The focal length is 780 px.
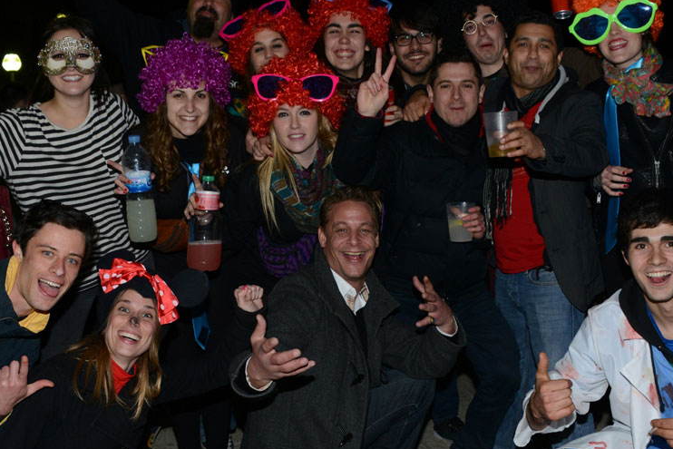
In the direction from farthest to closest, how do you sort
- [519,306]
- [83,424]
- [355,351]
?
[519,306] → [355,351] → [83,424]

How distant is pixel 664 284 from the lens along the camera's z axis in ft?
11.2

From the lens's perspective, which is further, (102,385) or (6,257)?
(6,257)

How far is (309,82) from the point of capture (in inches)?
175

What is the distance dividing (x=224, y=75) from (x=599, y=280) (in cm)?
246

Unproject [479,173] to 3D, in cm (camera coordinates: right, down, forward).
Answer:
(81, -29, 451)

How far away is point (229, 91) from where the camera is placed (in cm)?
519

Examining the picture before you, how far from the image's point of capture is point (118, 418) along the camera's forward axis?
3.27 metres

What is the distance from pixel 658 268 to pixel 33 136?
310 centimetres

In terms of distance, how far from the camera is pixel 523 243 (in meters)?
4.41

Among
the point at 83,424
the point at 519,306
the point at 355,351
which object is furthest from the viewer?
the point at 519,306

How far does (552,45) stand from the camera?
4346mm

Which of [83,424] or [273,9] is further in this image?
[273,9]

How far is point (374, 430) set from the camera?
4073mm

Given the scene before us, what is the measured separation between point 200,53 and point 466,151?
165 cm

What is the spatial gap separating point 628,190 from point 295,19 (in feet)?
7.72

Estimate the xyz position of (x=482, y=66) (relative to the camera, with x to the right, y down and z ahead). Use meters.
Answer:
(0.90, -0.98, 4.95)

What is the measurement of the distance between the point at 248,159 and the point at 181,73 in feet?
2.04

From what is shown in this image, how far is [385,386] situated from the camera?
13.3ft

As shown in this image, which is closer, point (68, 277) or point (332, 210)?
point (68, 277)

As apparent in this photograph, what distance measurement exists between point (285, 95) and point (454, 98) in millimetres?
944

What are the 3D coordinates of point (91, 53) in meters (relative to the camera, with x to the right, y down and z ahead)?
(-1.33, -0.92, 4.19)

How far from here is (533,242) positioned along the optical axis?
4383mm
